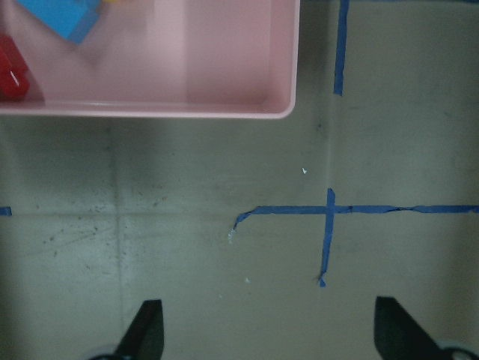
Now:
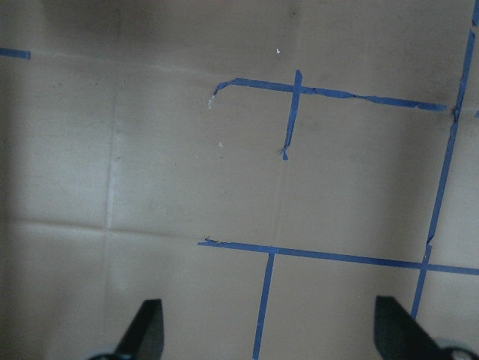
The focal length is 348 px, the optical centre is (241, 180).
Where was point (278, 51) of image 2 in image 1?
[304, 171]
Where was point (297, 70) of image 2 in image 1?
[329, 189]
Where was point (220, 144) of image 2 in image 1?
[246, 280]
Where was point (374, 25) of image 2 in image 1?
[416, 127]
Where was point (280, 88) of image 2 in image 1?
[310, 211]
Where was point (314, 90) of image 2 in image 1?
[351, 208]
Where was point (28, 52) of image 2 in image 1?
[8, 208]
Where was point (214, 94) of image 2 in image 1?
[233, 228]
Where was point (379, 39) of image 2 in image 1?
[423, 142]
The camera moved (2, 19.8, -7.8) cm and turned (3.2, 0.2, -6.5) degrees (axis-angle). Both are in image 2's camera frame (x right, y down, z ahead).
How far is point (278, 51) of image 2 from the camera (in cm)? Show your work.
Match in image 1: (304, 171)
Lens distortion: small
Without the rotation = (304, 171) rotated by (-3.2, -0.2, 6.5) degrees = (302, 198)
Shift in y = 198 - 51 = 147 px
Pixels from centre = 198 - 180 = 18 px
Depth = (focal length * move down - pixels from centre * move ahead) / shift = (348 * 19.8 - 18 * (-7.8)) / 147 = (6890.4 - (-140.4)) / 147 = 7030.8 / 147 = 47.8 cm
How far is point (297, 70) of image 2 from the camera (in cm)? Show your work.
Match in image 1: (329, 189)
Lens distortion: small
Without the rotation = (329, 189) rotated by (-3.2, -0.2, 6.5) degrees = (325, 218)
Shift in y = 218 - 70 = 148 px
Pixels from centre = 218 - 180 = 38 px
Depth = (focal length * move down - pixels from centre * move ahead) / shift = (348 * 19.8 - 38 * (-7.8)) / 148 = (6890.4 - (-296.4)) / 148 = 7186.8 / 148 = 48.6 cm
